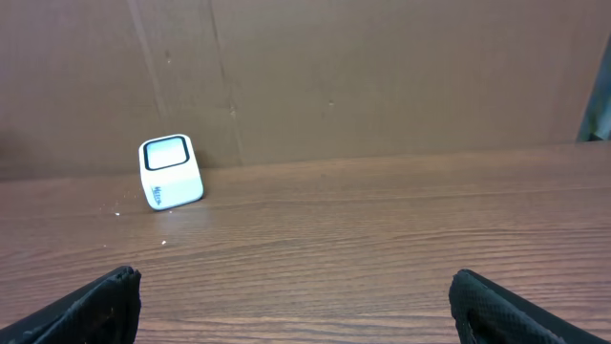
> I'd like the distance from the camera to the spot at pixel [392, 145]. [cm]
It's roughly 61.1 cm from the lens.
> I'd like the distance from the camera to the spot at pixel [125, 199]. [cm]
It's roughly 56.4 cm from the lens.
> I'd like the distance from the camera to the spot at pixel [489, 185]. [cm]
It's roughly 48.0 cm from the lens.
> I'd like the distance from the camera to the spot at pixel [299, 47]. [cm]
It's roughly 54.3 cm from the lens.
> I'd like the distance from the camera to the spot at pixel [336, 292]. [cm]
It's roughly 32.1 cm from the lens.
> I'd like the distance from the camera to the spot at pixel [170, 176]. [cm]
It's roughly 49.7 cm from the lens.
